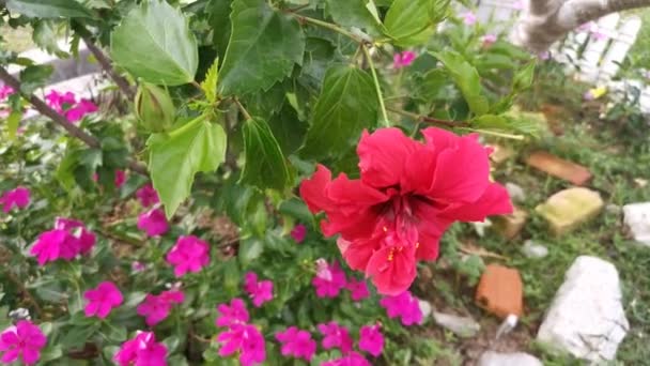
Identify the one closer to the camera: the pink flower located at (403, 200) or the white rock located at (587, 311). The pink flower is closer to the camera.
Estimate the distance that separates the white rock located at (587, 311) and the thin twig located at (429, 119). That's roughly 78.2cm.
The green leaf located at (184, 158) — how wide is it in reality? Just about 4.8cm.
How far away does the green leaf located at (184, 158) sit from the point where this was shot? Around 40.7cm.
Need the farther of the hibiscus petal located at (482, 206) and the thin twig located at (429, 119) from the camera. The thin twig is more distant.
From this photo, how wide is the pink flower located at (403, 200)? 9.8cm wide.
